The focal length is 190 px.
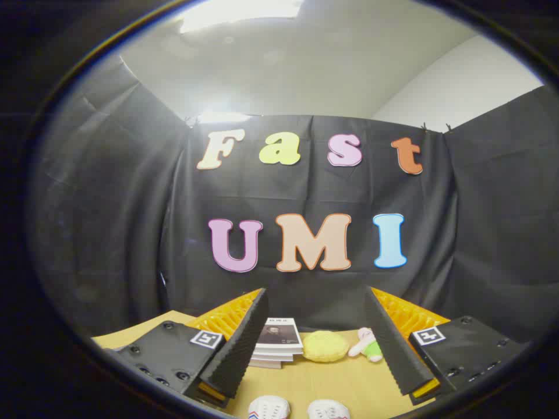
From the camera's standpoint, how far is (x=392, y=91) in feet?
4.815

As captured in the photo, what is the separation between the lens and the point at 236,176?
1.146 metres

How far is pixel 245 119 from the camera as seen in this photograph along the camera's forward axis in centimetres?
129.2

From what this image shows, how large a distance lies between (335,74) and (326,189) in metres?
1.534

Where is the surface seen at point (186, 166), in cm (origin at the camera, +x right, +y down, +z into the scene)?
(-68.6, -35.3, 123.0)

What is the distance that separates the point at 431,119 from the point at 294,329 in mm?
1770

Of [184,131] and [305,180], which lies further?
[184,131]

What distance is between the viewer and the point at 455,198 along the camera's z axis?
0.734 metres

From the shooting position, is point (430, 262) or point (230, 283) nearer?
point (430, 262)

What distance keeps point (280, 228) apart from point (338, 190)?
0.384 metres

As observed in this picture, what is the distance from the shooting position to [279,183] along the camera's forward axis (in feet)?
3.519

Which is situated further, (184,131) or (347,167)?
(184,131)

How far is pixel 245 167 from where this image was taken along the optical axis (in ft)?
3.777

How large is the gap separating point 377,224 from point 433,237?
0.324m

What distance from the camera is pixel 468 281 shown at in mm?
502

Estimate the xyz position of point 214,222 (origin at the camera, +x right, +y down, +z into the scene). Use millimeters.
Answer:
(-387, 80, 1086)

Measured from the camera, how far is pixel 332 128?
1.120 meters
